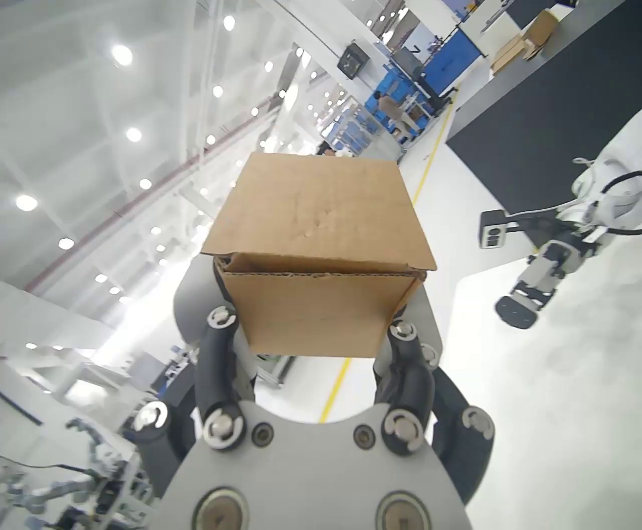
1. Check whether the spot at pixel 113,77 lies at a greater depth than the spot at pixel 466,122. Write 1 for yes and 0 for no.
1
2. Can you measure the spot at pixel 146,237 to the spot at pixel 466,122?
902.0 centimeters.
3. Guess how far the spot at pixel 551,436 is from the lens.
33.3 centimeters.
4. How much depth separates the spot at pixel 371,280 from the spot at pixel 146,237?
751.3 centimeters.
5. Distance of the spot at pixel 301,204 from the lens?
10.9 centimeters.
